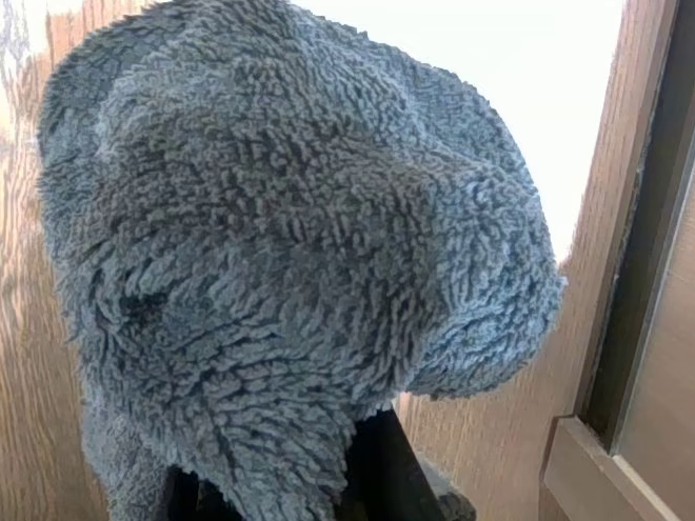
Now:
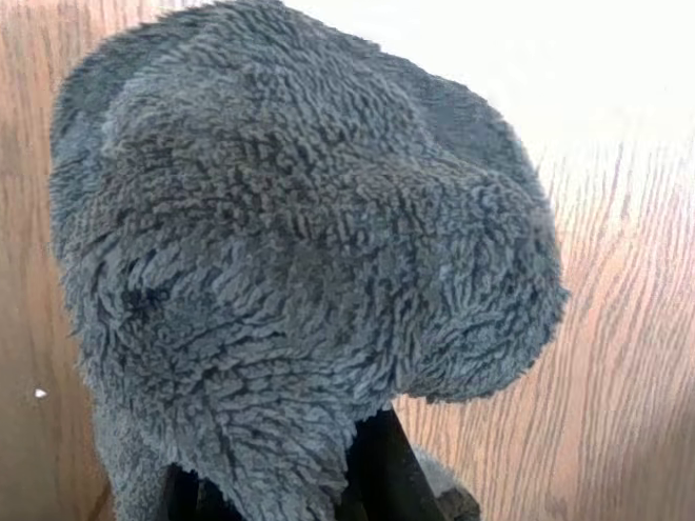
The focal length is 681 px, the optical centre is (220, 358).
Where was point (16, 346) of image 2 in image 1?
out of view
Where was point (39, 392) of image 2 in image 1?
out of view
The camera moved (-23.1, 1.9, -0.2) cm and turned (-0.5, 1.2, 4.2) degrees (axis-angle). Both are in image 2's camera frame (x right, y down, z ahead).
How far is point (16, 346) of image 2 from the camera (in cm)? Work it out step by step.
Same point in image 1: out of view, so can't triangulate
Depth ≈ 48.7 cm
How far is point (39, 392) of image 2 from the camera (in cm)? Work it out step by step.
Same point in image 1: out of view, so can't triangulate
Depth ≈ 50.1 cm
